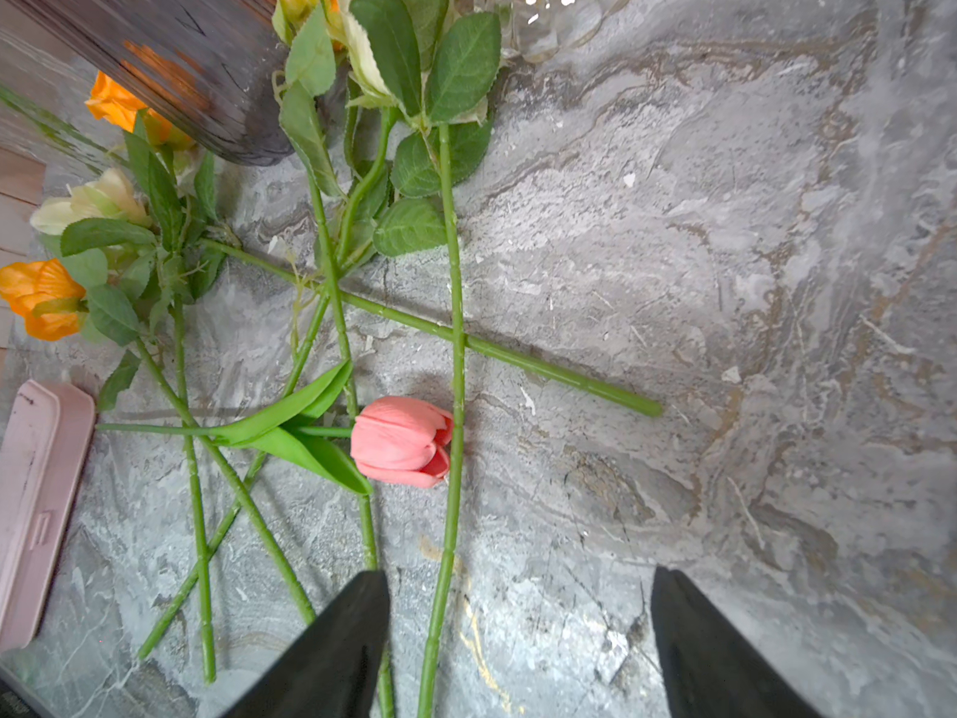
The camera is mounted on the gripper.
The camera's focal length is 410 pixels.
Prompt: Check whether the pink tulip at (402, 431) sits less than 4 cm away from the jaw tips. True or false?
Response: false

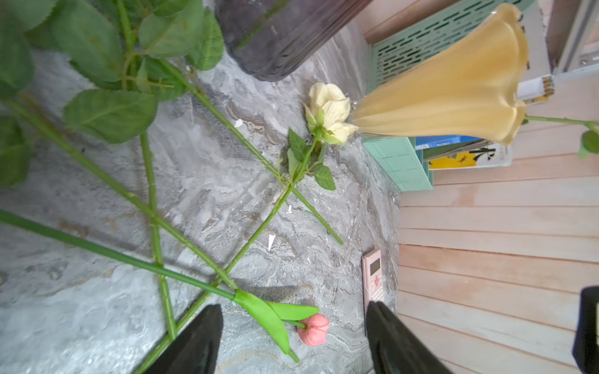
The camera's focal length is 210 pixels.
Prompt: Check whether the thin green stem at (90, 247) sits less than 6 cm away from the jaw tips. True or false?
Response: false

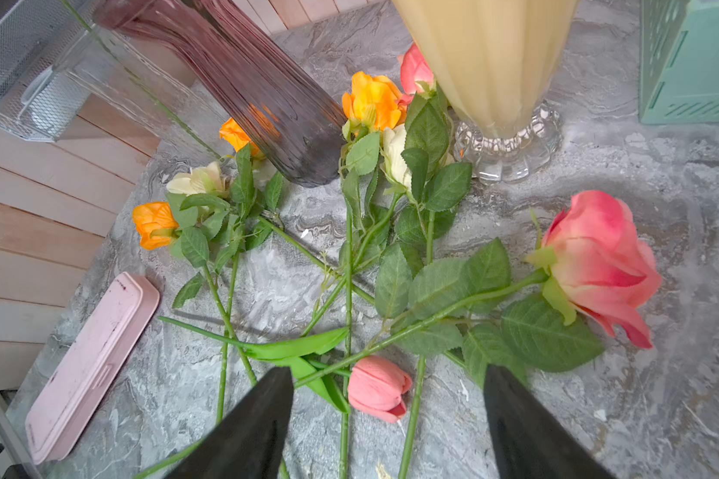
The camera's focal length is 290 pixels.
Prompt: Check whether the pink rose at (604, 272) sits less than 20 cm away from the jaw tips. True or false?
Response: true

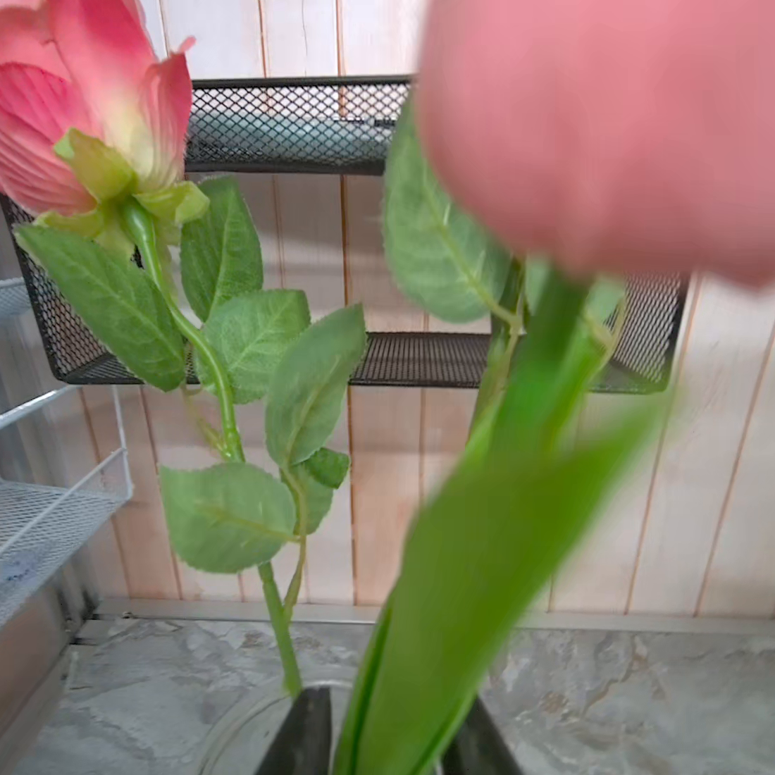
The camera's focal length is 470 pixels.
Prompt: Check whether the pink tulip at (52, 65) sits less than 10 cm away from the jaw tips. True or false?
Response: false

